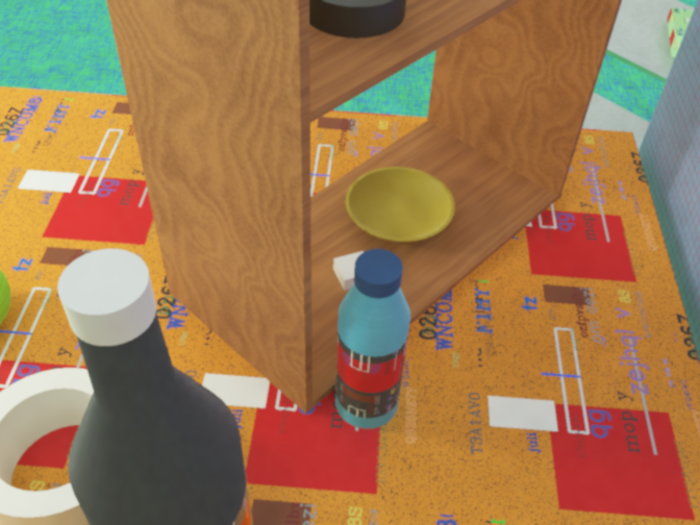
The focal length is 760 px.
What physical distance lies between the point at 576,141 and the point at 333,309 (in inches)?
10.75

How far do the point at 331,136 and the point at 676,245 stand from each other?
1.179ft

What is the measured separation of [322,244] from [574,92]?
258 mm

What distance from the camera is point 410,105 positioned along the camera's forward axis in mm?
2306

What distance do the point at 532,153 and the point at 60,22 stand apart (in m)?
2.266

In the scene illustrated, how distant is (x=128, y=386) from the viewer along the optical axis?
282mm

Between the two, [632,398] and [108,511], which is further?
[632,398]

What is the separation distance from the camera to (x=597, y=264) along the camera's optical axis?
69.0 centimetres

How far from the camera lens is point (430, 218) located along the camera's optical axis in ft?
2.322

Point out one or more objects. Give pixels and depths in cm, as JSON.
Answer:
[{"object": "bottle", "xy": [145, 410], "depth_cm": 29.5}, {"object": "bowl", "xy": [400, 204], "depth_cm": 72.0}]

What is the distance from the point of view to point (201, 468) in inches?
12.62

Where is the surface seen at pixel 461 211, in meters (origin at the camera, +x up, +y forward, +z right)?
(0.048, 0.722, 0.106)

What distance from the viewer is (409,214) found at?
0.711 meters

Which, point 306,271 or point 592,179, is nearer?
point 306,271

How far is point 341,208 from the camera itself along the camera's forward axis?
71.9cm

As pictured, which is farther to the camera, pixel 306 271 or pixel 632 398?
pixel 632 398

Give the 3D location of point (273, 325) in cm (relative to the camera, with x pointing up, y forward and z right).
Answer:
(-4.4, 53.1, -5.3)

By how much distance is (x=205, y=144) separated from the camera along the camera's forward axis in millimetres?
461
